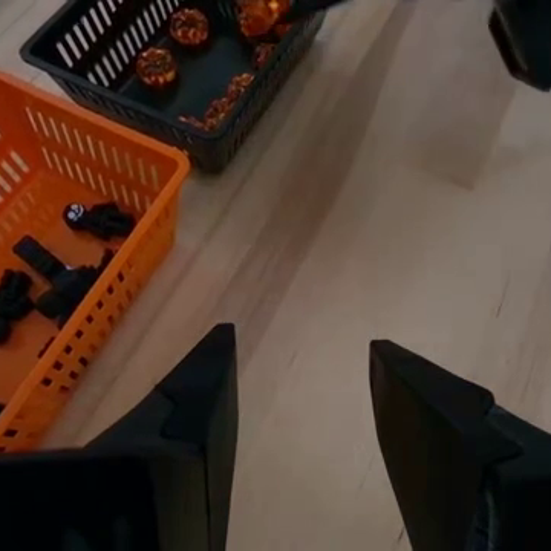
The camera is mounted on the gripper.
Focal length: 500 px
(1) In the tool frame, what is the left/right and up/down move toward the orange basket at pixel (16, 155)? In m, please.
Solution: left 0.149 meters / up 0.029 meters
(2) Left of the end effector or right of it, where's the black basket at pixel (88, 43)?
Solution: left
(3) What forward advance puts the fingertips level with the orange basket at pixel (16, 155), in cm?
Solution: around 16.4 centimeters
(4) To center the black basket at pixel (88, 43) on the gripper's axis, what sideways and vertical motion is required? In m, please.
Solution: left 0.116 meters / up 0.085 meters
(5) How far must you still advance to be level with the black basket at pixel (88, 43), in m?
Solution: around 0.195 meters
